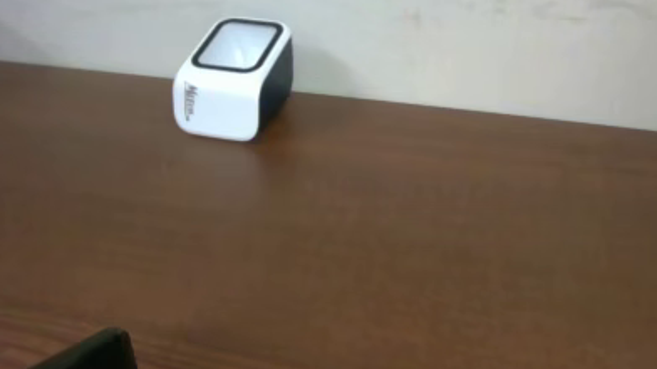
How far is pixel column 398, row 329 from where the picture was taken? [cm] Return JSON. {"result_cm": 33.5}
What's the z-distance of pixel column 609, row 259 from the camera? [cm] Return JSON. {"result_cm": 38.4}
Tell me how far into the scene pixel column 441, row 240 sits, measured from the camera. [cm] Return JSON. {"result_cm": 41.0}
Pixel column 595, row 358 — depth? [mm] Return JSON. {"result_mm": 309}
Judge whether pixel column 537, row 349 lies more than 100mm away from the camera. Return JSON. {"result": true}
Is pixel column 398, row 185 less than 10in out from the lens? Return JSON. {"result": false}
